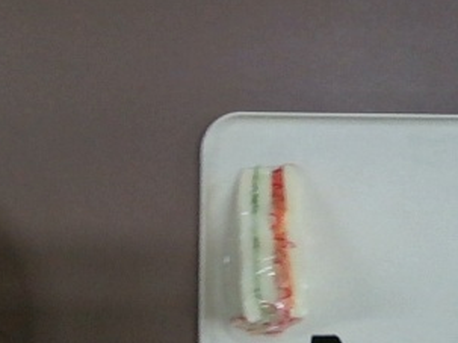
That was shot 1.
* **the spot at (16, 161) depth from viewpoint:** 20.7 inches
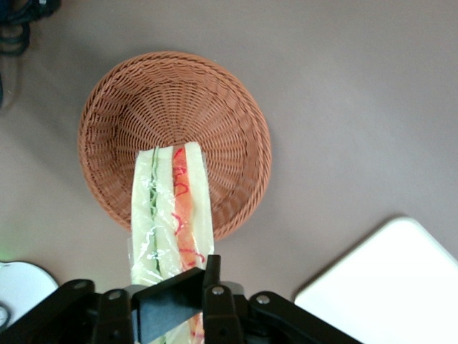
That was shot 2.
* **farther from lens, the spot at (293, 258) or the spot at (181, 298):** the spot at (293, 258)
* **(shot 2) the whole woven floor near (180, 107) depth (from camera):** 16.9 inches
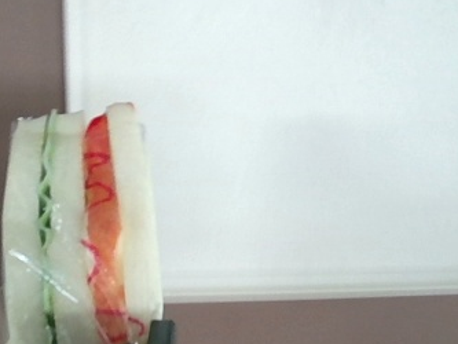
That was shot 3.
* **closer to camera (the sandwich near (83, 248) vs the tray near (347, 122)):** the sandwich
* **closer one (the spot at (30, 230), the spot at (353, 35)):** the spot at (30, 230)
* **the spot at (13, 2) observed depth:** 14.4 inches
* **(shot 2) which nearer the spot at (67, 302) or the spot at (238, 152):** the spot at (67, 302)
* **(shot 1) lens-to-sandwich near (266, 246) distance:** 20.4 inches
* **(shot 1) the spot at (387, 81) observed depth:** 20.4 inches
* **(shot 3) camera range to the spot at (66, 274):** 5.9 inches
